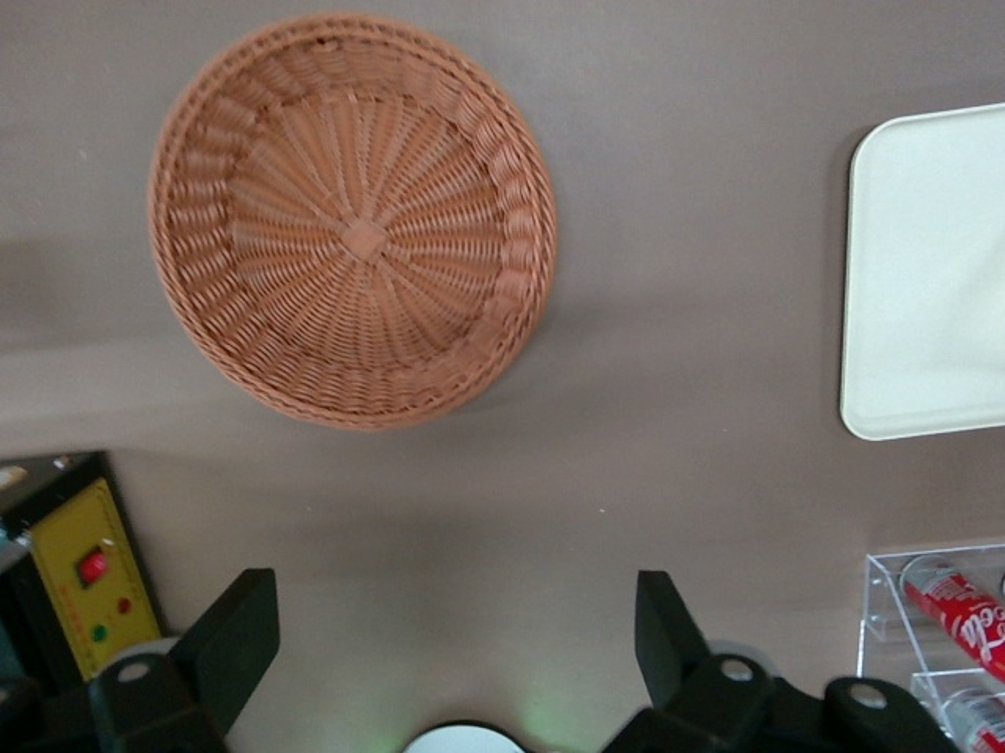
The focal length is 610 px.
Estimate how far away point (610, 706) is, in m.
0.64
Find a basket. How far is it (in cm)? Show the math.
Pixel: (354, 220)
Edges: (149, 221), (556, 221)
Apparent size = 556 - 149 = 407 px
True size ≈ 29.2 cm
Distance from the camera = focal length * true size / apparent size = 610 * 29.2 / 407 = 43.8 cm
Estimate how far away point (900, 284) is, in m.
0.50
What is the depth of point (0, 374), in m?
0.53
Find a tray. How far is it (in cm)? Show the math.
Pixel: (927, 267)
Edges: (921, 115), (921, 435)
Apparent size = 435 - 115 = 320 px
True size ≈ 26.8 cm
Distance from the camera = focal length * true size / apparent size = 610 * 26.8 / 320 = 51.1 cm
